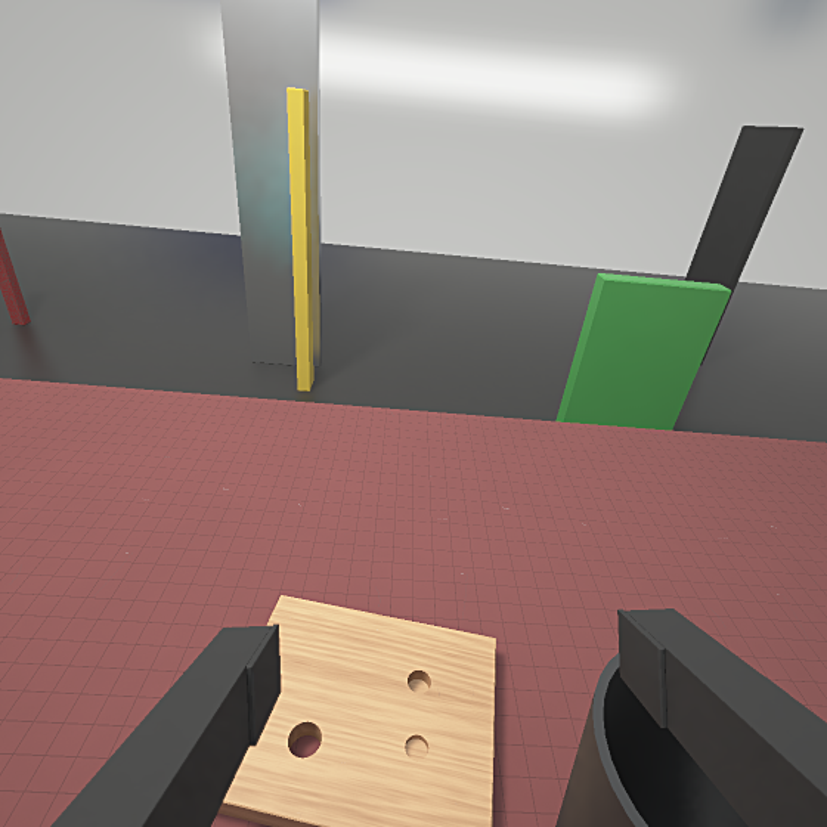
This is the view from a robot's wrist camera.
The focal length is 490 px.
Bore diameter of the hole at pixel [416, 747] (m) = 0.01 metres
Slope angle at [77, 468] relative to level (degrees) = 0 degrees
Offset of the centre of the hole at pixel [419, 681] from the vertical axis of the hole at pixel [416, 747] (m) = 0.03 metres
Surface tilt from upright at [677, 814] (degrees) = 6 degrees
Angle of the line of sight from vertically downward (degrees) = 59 degrees
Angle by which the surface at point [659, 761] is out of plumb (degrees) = 6 degrees
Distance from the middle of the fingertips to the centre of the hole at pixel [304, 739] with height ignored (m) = 0.06 metres
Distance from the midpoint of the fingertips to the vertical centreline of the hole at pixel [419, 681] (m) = 0.06 metres
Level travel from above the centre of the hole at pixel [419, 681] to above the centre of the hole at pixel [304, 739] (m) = 0.06 metres
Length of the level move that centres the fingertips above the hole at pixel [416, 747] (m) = 0.03 metres
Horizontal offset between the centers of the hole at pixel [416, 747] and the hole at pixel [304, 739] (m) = 0.05 metres
